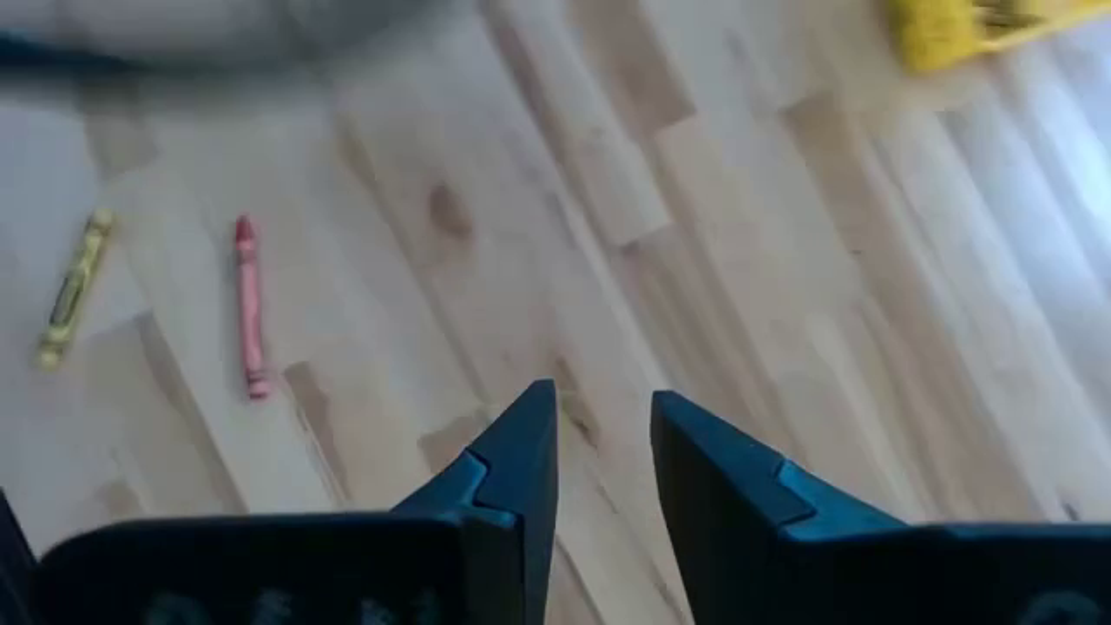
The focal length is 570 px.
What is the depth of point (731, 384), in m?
0.312
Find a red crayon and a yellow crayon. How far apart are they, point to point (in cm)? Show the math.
Red crayon: pixel (245, 231), depth ~ 28.8 cm
Yellow crayon: pixel (59, 332), depth ~ 27.1 cm
Offset across the image ~ 9.6 cm
Depth offset = 28.8 - 27.1 = 1.7 cm
Total distance = sqrt(offset across the image**2 + depth offset**2) = sqrt(9.6**2 + 1.7**2) = 9.7 cm
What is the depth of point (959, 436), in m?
0.324
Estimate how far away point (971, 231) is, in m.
0.334
